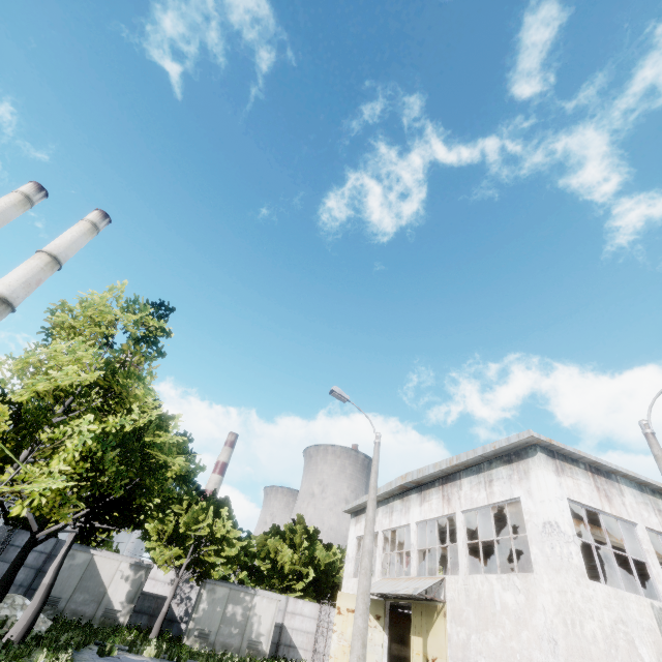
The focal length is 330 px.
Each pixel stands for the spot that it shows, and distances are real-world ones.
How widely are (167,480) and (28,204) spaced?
39.4 metres

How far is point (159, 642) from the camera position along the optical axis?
18344 millimetres

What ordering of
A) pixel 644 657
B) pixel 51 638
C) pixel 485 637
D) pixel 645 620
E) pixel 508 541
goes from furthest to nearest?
pixel 508 541 > pixel 51 638 > pixel 485 637 > pixel 645 620 > pixel 644 657

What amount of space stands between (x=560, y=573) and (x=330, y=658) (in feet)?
46.5

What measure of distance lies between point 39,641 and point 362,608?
520 inches

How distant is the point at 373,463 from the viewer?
1299 centimetres

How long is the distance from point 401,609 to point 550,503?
1522cm

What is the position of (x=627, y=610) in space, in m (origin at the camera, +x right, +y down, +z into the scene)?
(9.97, 9.41, 11.13)

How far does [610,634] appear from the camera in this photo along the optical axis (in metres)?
10.4

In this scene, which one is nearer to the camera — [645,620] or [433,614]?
[645,620]

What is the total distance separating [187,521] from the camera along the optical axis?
22.2 metres

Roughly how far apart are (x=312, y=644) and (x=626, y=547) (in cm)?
2387

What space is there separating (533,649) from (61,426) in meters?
16.0

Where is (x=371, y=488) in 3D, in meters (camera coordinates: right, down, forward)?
(1.53, 5.89, 12.37)

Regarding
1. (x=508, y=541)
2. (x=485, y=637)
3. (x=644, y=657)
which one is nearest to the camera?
(x=644, y=657)

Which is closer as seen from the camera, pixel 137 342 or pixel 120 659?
pixel 137 342

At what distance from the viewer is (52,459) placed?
7.81m

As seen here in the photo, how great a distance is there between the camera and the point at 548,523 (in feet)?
40.1

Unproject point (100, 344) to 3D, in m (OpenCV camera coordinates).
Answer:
(-7.18, 0.44, 10.32)

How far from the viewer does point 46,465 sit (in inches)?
342

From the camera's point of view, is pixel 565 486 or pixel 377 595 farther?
pixel 377 595

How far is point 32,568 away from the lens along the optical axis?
22.2 m

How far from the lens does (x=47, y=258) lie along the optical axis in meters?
32.2
